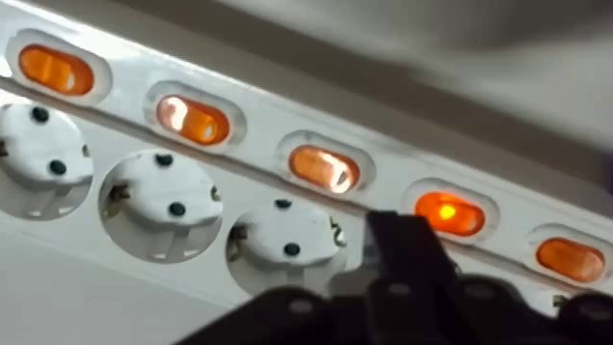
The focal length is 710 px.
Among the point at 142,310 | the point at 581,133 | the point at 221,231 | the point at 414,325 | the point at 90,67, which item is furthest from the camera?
the point at 142,310

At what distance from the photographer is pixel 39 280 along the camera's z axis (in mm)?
277

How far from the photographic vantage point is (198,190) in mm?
233

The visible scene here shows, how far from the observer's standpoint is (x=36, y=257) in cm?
27.3

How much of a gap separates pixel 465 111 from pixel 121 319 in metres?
0.16

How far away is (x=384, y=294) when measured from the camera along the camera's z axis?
12.7 cm

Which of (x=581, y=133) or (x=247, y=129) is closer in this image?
(x=247, y=129)

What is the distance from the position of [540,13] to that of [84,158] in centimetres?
15.4

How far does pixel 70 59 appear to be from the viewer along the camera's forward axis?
20.0 centimetres

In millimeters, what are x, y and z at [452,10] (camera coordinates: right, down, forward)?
(46, -52, 230)

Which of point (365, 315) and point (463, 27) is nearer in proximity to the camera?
point (365, 315)

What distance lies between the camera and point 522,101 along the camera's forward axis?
9.57 inches

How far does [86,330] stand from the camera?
28.8 cm

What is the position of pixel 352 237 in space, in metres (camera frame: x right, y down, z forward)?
(0.014, 0.021, 0.226)

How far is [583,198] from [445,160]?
51mm

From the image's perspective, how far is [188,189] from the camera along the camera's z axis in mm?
233

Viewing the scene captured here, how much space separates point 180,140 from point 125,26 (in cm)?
3.7

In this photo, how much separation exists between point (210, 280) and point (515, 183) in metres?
0.10

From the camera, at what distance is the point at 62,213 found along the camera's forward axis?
0.22 meters

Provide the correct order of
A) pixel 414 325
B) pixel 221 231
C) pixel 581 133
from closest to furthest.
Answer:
pixel 414 325 → pixel 221 231 → pixel 581 133

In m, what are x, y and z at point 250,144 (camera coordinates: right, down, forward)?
(-0.017, -0.009, 0.215)

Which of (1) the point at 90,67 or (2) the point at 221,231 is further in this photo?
(2) the point at 221,231

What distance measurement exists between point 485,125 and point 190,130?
102 mm
